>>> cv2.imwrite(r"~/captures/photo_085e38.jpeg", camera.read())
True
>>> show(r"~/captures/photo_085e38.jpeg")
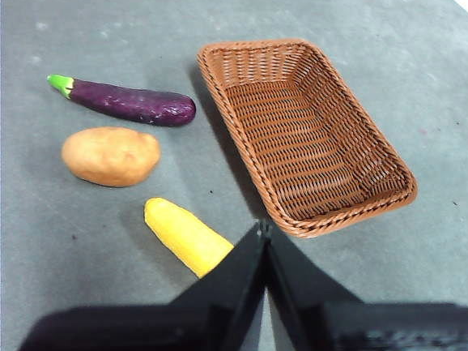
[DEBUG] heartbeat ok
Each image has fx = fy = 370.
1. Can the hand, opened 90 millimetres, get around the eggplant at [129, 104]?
Yes.
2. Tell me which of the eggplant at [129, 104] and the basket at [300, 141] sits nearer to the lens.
eggplant
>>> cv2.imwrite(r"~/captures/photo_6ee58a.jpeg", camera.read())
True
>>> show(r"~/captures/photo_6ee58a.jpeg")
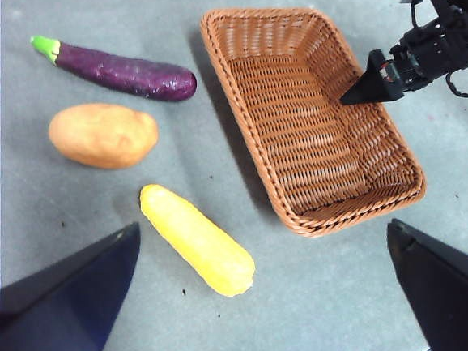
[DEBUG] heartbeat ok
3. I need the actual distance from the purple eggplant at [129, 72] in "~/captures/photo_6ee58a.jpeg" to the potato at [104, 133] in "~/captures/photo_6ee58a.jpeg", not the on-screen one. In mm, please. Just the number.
99
